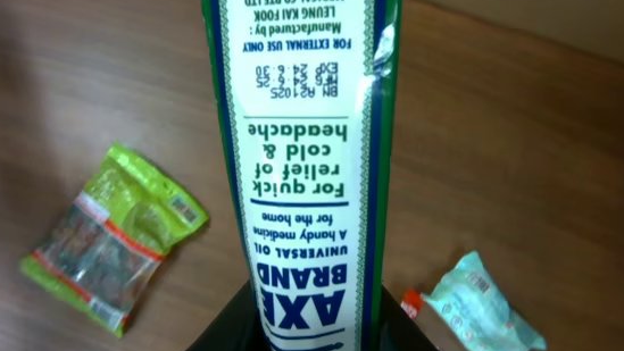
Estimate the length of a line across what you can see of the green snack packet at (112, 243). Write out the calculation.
True span: about 16.6 cm
Opposite edges: (69, 302), (163, 174)
Span in pixels = sqrt((163 - 69)^2 + (302 - 174)^2) = 159 px
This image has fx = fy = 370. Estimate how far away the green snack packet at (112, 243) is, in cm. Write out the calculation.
Distance from the camera = focal length * true span / span in pixels = 370 * 16.6 / 159 = 38.6 cm
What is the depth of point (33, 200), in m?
0.429
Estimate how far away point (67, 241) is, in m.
0.406
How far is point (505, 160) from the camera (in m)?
0.471
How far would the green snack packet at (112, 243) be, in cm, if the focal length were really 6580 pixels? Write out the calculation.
Distance from the camera = focal length * true span / span in pixels = 6580 * 16.6 / 159 = 687.0 cm
